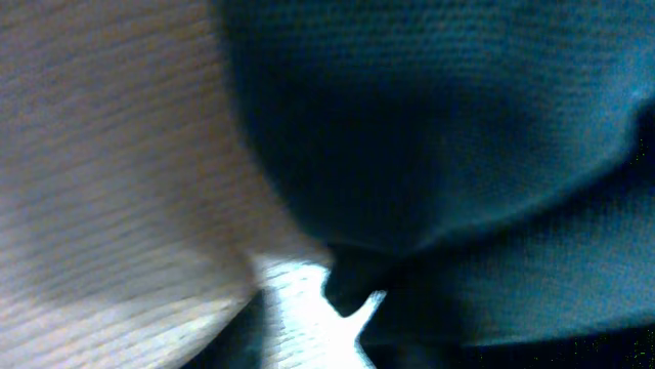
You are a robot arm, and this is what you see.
Relative to the gripper's current aim, how far over and up or down is the black garment at x=446, y=117?
right 3 cm, then up 5 cm

How far should the end effector advance along its axis to be level with the black garment at x=446, y=117?
2 cm

